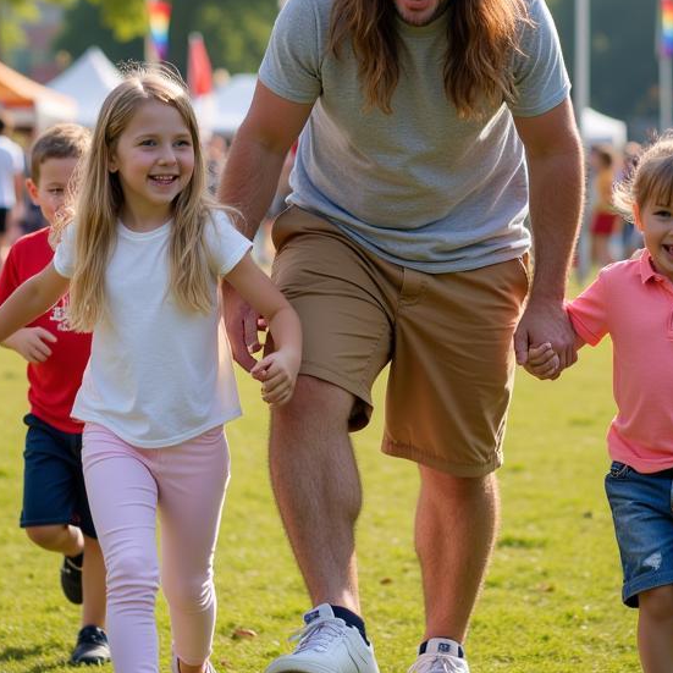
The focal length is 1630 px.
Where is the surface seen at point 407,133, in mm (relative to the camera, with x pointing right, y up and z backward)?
(199, 570, -4564)

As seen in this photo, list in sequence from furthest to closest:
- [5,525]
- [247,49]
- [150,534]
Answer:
[247,49] > [5,525] > [150,534]

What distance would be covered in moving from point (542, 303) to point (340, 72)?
0.88 meters

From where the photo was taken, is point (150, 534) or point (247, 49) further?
point (247, 49)

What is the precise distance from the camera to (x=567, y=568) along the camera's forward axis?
683 centimetres

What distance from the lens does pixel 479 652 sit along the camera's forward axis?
5503 mm

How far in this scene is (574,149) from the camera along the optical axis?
15.6 feet

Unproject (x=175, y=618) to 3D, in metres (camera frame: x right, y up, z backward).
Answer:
(-0.45, -0.79, -4.59)

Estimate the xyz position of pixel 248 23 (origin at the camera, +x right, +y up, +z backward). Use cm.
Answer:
(-362, 1289, -6659)

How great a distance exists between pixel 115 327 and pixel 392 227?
2.85ft

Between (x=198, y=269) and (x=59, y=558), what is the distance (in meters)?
3.00

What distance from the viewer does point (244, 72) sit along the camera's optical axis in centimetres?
6907

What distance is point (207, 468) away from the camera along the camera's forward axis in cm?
442

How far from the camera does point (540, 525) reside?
305 inches

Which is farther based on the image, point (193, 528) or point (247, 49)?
point (247, 49)

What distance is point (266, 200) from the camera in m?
4.68

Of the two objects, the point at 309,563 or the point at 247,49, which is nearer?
the point at 309,563

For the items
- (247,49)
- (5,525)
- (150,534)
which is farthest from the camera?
(247,49)

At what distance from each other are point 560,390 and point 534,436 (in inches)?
104

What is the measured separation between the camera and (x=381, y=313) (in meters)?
4.62

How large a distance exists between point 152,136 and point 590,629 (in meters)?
2.51

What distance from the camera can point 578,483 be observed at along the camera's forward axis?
893 centimetres

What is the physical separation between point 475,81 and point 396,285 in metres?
0.62
